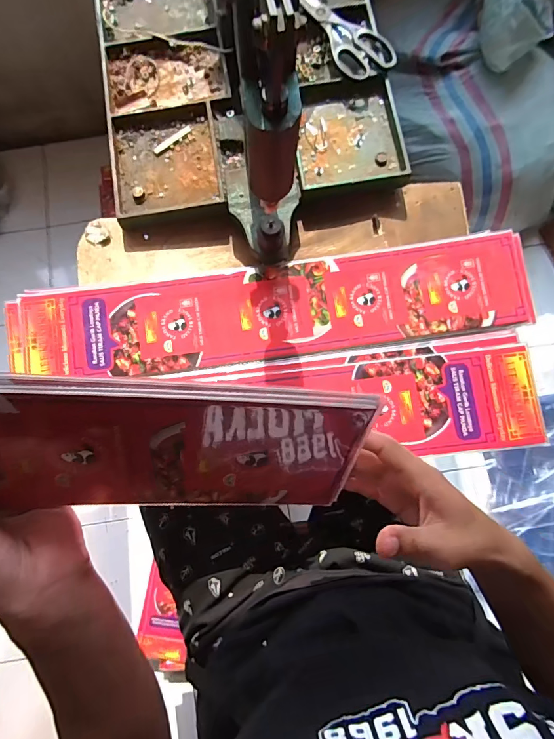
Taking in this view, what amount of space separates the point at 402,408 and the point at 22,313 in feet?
1.464

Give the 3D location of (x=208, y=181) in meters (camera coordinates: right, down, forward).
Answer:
(-0.088, -0.233, 0.494)

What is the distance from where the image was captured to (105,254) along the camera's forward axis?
1.573 feet

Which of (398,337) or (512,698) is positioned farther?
(398,337)

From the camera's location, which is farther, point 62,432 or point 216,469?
point 216,469

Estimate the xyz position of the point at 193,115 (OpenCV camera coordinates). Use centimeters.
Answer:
(-11.0, -32.3, 51.0)

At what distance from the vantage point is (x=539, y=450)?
1.152 meters

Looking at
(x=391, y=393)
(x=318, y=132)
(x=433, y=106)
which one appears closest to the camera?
(x=391, y=393)

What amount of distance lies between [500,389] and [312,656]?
13.42 inches

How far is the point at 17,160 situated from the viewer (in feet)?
4.538

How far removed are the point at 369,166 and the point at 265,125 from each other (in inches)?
10.35

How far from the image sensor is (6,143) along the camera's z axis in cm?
139.6

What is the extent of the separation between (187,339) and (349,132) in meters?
0.335

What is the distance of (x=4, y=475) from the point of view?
0.757ft

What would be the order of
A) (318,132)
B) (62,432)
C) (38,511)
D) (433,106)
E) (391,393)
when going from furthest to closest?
(433,106), (318,132), (391,393), (38,511), (62,432)

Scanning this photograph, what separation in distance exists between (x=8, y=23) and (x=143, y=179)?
45.59 inches

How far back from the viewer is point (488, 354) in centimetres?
45.6

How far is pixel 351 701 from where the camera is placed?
0.977 feet

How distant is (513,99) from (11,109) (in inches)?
62.93

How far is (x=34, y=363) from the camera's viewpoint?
42.3 centimetres

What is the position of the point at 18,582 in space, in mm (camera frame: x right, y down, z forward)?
(-156, 128, 217)

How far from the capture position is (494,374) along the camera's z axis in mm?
453
